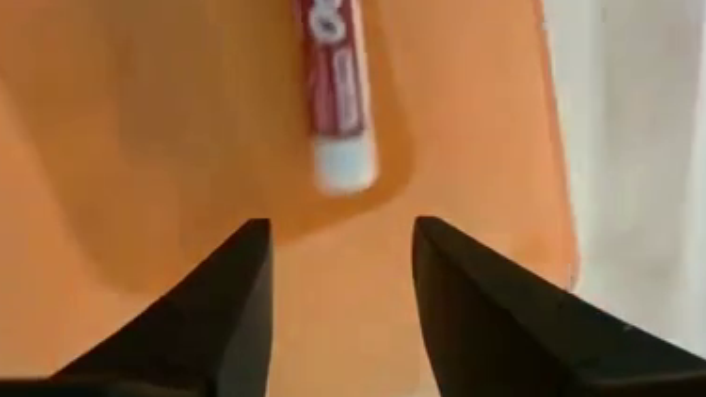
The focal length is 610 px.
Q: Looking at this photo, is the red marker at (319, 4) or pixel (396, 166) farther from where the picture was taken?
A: pixel (396, 166)
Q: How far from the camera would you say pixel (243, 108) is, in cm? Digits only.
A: 17.4
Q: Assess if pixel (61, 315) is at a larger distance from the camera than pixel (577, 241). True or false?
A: false
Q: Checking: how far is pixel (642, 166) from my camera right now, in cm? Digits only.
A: 23.4
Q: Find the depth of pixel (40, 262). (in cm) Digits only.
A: 17.5
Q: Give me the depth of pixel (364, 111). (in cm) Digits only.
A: 17.2
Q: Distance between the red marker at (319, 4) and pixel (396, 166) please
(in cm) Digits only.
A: 6.5
